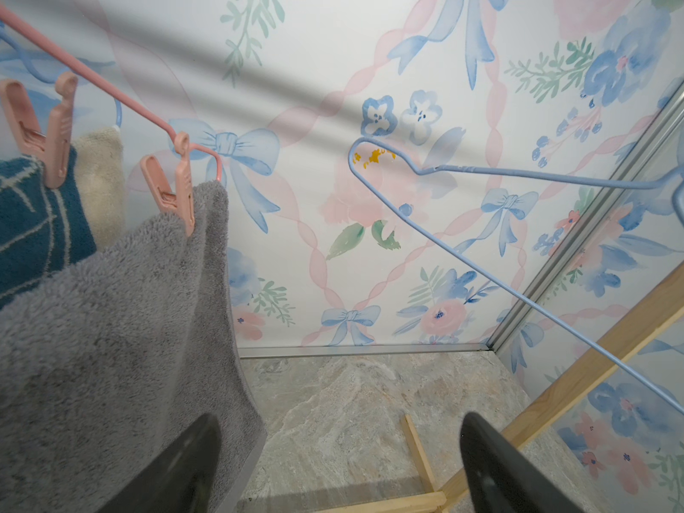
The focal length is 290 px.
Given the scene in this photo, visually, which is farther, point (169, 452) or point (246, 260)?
point (246, 260)

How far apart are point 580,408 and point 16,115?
1011 millimetres

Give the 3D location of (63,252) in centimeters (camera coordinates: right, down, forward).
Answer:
(-19.2, -0.3, 19.7)

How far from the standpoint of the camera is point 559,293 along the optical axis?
2.470ft

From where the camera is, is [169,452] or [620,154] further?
[620,154]

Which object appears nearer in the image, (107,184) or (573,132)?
(107,184)

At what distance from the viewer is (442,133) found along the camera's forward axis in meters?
0.488

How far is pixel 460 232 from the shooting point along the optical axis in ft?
2.036

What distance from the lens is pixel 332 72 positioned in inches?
15.48

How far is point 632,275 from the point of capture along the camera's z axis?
2.030 ft

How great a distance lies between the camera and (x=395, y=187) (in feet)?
1.691

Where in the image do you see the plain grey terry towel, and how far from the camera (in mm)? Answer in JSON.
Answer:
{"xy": [92, 332], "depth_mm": 143}

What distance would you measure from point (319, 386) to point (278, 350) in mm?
115

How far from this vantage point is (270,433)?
1.549 ft

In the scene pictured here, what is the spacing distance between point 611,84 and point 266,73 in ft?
1.999

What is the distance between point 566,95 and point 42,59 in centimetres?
74.8

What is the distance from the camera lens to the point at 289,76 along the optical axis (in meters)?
0.380

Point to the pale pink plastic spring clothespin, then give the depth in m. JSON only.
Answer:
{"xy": [165, 193], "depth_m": 0.204}

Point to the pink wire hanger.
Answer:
(123, 100)

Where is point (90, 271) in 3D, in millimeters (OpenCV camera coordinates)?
(-125, 7, 142)
